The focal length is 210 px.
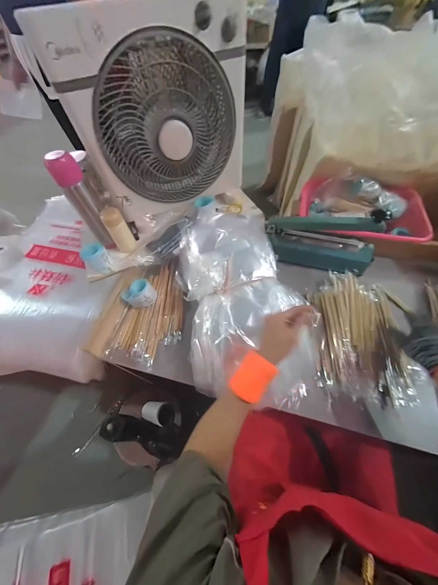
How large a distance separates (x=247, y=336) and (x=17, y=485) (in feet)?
3.559

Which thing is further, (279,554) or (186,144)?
(186,144)

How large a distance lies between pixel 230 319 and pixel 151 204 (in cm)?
41.5

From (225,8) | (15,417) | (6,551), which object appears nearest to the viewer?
(225,8)

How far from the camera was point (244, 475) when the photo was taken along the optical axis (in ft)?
1.416

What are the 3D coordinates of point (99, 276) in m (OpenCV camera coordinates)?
(-0.331, -0.045, 0.592)

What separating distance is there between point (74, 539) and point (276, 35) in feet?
10.590

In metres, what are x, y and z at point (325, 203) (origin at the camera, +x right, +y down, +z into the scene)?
(0.363, -0.302, 0.724)

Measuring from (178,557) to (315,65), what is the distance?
104.6 cm

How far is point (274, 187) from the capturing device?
5.037 feet

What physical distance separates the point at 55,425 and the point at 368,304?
123.9 centimetres

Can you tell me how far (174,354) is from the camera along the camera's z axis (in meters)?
0.534

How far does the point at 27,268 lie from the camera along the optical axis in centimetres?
75.1

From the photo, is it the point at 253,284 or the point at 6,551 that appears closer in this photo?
the point at 253,284

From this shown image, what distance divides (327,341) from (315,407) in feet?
0.485

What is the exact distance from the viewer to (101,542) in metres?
0.711

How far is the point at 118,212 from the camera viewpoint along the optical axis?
0.542 metres

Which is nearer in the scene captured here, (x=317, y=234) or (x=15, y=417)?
(x=317, y=234)

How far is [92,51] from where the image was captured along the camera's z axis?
37.4 cm

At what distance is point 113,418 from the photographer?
0.657 meters

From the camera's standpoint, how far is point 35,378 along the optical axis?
115.5 centimetres

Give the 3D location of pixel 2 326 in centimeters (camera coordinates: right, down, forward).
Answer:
(-66.8, 10.4, 65.7)

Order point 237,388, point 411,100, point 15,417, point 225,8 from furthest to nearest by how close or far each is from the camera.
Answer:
point 15,417
point 411,100
point 225,8
point 237,388
